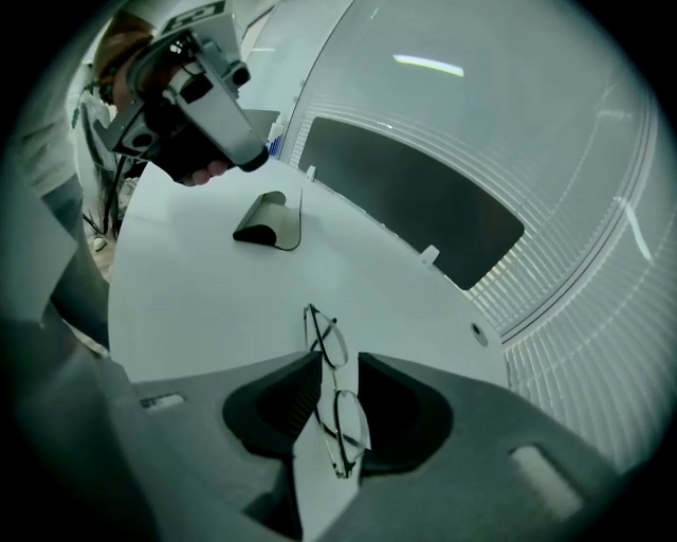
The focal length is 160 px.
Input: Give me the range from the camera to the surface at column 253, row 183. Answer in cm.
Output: 39.8 cm
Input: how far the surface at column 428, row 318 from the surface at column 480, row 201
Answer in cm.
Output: 31.6 cm
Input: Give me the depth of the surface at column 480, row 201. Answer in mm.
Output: 298 mm
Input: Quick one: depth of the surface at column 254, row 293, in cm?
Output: 17.3 cm
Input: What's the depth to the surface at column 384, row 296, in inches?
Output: 10.1 in
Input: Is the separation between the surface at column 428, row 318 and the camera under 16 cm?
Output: No
